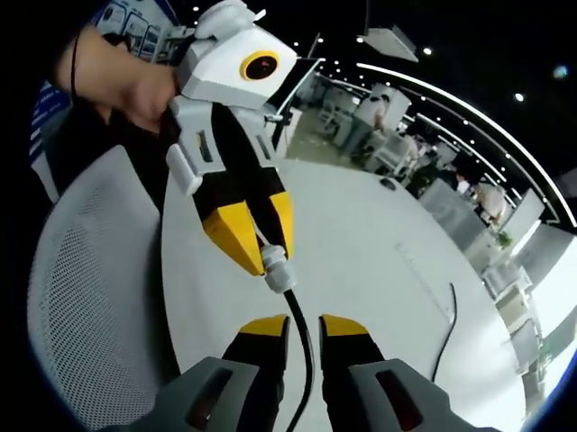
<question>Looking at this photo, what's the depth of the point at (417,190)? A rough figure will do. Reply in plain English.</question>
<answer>The camera is 2.08 metres from the point at (417,190).</answer>
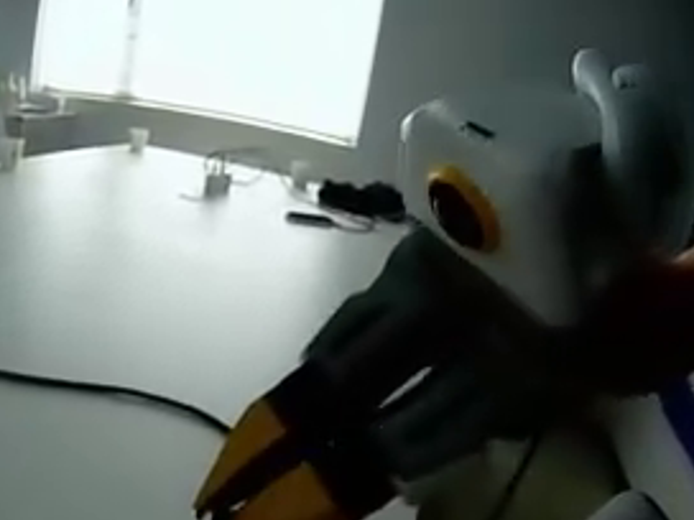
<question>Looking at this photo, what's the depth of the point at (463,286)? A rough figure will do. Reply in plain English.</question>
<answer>The camera is 0.19 metres from the point at (463,286).</answer>
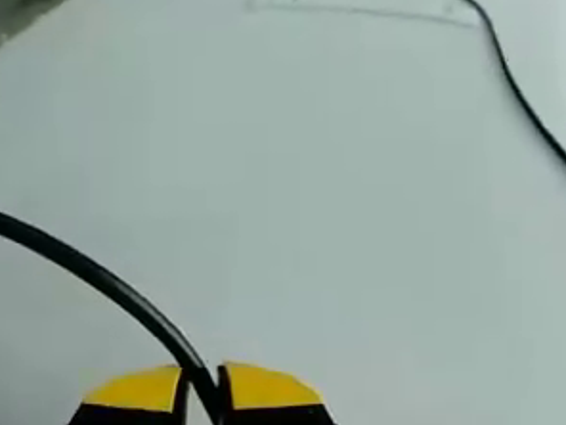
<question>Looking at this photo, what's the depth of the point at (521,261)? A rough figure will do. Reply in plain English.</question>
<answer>The camera is 0.21 metres from the point at (521,261).</answer>
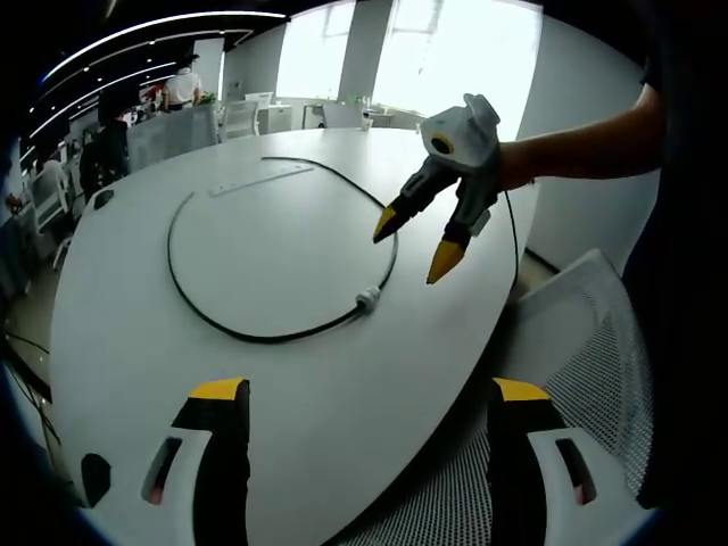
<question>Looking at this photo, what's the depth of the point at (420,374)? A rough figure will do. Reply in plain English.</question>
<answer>The camera is 0.23 metres from the point at (420,374).</answer>
